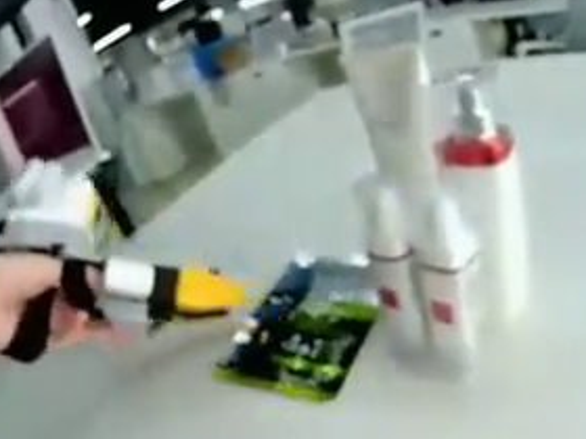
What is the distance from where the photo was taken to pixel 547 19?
1856 millimetres

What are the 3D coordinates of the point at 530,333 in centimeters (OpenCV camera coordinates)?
(15.9, 6.9, 25.7)

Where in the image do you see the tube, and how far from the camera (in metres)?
(390, 99), 0.248 metres

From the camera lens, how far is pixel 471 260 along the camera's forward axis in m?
0.221

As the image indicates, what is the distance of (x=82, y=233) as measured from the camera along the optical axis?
29.7 centimetres

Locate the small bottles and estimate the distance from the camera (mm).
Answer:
[446, 289], 222 mm

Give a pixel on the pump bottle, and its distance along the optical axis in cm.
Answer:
(478,203), 23.4 cm

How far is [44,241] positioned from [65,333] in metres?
0.073

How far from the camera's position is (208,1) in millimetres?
4016

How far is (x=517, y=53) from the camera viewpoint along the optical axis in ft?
6.365

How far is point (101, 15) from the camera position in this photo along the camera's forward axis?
418.8cm

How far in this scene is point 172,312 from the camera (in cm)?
30.0

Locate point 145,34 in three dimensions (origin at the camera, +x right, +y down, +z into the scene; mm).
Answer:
(-1441, -1950, 4111)

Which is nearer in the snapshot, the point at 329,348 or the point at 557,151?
the point at 329,348

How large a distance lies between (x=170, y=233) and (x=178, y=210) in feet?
0.285

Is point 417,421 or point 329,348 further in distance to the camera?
point 329,348

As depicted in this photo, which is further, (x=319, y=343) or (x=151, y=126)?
(x=151, y=126)

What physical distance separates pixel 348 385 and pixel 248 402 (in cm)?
7.2

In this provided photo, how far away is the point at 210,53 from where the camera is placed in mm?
2976

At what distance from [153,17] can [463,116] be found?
4710 millimetres
